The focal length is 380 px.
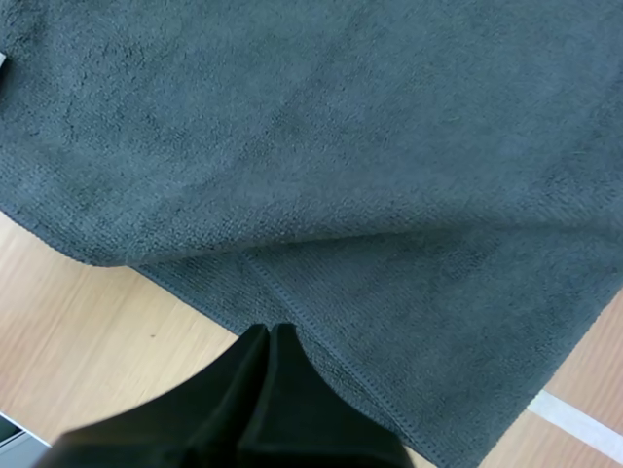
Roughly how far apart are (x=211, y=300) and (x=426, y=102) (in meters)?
0.15

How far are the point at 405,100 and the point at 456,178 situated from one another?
5.1 centimetres

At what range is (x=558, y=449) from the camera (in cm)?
18.1

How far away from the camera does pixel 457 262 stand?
0.609 feet

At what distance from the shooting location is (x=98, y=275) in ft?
0.64

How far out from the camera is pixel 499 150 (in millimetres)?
188

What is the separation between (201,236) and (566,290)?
0.17 m

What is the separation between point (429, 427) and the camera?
0.18 m

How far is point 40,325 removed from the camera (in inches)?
7.64

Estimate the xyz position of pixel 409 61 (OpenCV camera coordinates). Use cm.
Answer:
(5.0, -9.3, 19.8)

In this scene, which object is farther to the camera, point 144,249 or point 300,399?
point 144,249

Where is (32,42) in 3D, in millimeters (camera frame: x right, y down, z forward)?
(-148, -103, 198)

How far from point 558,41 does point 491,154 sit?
2.83 inches

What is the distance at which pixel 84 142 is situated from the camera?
7.39 inches

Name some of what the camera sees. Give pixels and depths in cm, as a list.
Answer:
- towel (341, 146): 19.1 cm
- white tape strip (574, 414): 18.2 cm

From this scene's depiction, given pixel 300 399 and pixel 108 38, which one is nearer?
pixel 300 399

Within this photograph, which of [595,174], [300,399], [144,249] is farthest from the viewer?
[595,174]

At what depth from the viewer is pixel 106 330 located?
19.3 cm
